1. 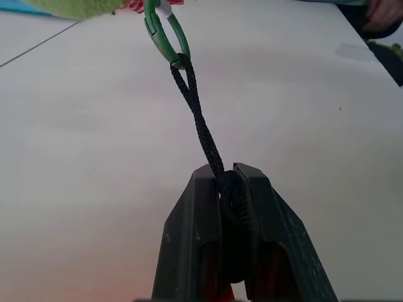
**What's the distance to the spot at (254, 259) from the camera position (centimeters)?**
6.2

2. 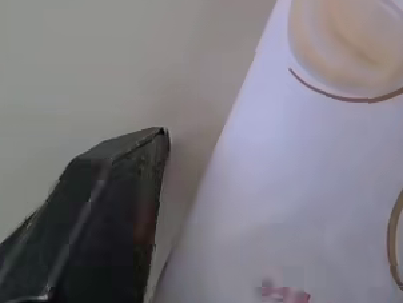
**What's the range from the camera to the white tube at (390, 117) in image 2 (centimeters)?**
8.0

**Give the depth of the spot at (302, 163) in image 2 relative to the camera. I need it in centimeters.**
8.1

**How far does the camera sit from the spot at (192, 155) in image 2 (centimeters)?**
11.0

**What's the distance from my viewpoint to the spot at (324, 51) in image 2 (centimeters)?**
8.4

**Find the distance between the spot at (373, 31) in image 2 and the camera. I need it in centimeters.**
8.3

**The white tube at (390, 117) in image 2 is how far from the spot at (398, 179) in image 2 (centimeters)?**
1.0

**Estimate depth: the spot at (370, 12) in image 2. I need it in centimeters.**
8.3

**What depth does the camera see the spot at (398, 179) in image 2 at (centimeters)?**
7.9

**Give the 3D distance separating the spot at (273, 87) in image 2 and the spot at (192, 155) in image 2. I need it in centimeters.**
2.8

